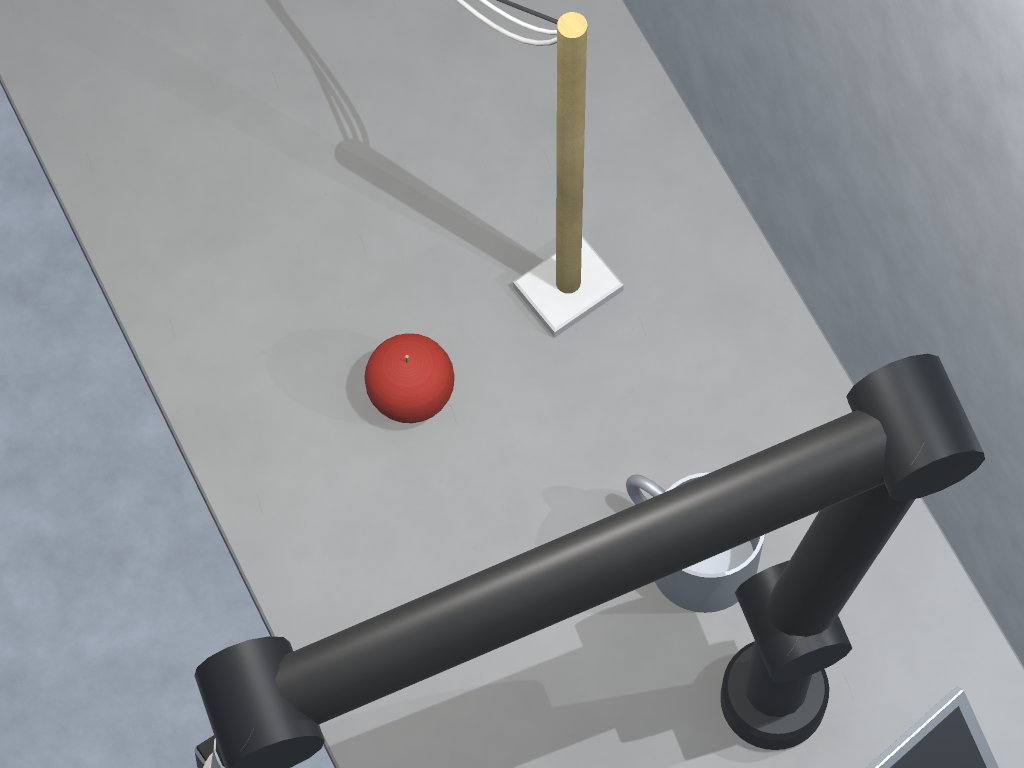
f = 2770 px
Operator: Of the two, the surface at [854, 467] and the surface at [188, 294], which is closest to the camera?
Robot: surface at [854, 467]
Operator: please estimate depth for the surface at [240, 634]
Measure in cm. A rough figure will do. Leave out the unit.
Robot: 292
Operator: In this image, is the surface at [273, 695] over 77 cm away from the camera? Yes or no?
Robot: Yes
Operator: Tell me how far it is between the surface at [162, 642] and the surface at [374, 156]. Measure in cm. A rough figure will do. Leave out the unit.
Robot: 79
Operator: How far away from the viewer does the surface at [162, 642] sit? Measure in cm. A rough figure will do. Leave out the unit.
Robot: 292
